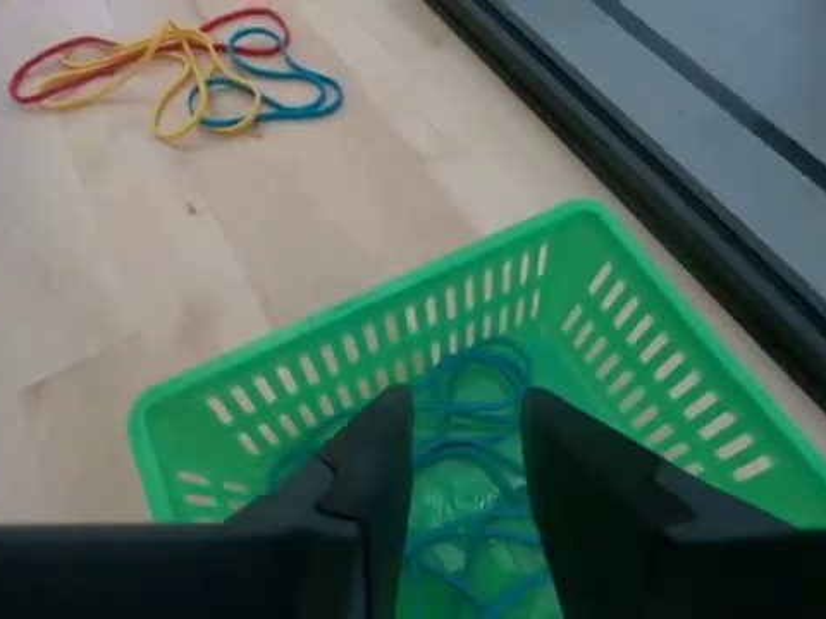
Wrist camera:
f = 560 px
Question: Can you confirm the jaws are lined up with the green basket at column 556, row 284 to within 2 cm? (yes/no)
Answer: No

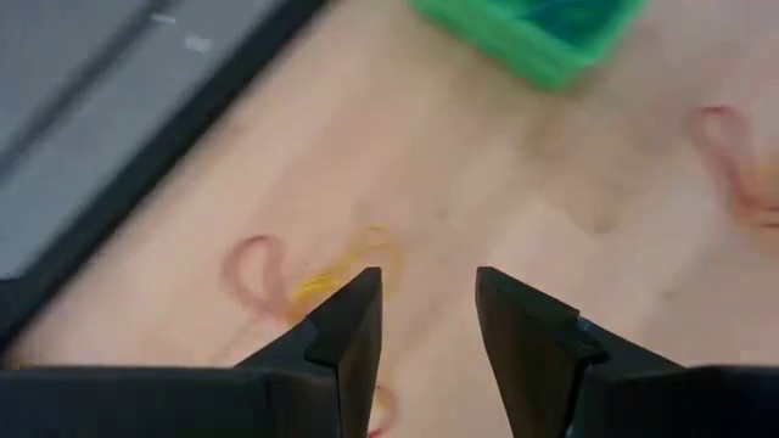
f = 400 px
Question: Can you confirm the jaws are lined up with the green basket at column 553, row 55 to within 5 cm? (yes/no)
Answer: No

